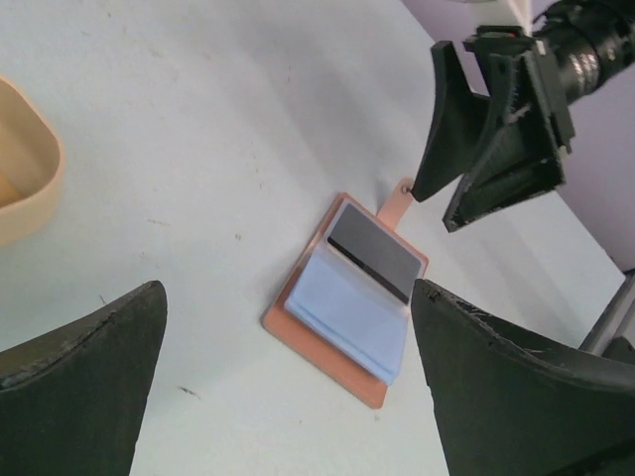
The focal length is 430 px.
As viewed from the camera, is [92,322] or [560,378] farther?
[92,322]

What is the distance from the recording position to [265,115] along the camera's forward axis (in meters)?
0.399

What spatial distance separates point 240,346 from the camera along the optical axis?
10.75 inches

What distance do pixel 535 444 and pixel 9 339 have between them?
9.40 inches

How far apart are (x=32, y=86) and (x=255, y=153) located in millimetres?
171

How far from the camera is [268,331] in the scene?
287mm

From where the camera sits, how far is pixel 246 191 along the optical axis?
34.1 cm

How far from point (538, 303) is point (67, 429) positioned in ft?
1.597

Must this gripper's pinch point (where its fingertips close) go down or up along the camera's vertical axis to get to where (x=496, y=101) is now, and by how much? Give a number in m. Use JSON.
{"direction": "up", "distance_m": 0.104}

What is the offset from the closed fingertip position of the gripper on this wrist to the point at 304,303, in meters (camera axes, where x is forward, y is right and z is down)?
(0.148, 0.001, 0.028)

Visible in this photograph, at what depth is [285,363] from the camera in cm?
28.3

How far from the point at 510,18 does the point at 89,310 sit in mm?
316

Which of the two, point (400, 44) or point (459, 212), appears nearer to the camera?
point (459, 212)

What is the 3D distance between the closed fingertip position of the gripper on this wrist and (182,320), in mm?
139

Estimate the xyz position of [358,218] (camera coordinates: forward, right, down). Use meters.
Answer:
(0.375, 0.035, -0.017)

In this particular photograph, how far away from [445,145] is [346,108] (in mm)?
161

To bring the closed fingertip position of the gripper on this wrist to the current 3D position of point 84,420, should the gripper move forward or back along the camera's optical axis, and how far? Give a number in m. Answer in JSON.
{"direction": "back", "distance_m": 0.062}

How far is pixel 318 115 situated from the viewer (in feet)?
1.453

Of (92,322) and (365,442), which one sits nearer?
(92,322)

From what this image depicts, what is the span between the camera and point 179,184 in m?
0.311

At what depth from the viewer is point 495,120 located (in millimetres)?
277

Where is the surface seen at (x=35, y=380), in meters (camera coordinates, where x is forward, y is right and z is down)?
(0.070, -0.049, 0.025)

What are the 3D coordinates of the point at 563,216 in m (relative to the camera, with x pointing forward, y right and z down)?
(0.613, 0.342, -0.030)

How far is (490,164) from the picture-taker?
292 mm

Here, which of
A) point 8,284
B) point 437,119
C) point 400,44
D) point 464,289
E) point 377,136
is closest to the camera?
point 8,284

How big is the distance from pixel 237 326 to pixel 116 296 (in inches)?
3.07

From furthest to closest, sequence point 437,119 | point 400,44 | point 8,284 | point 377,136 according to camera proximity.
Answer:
point 400,44
point 377,136
point 437,119
point 8,284
